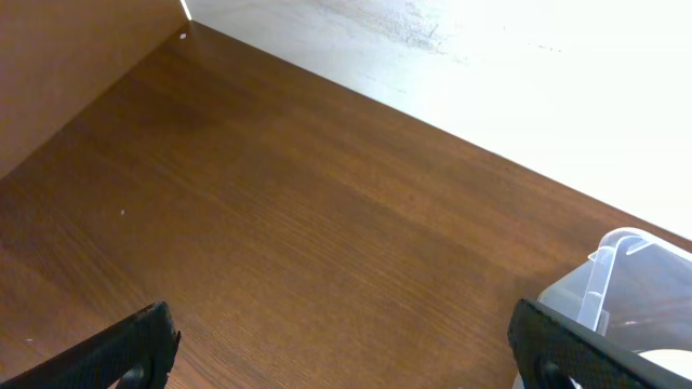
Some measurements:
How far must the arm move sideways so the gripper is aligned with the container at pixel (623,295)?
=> 28.5 centimeters to the right, approximately.
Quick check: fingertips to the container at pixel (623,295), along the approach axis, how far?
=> Approximately 20.6 centimeters.
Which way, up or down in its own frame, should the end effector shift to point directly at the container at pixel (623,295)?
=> The gripper should go down.
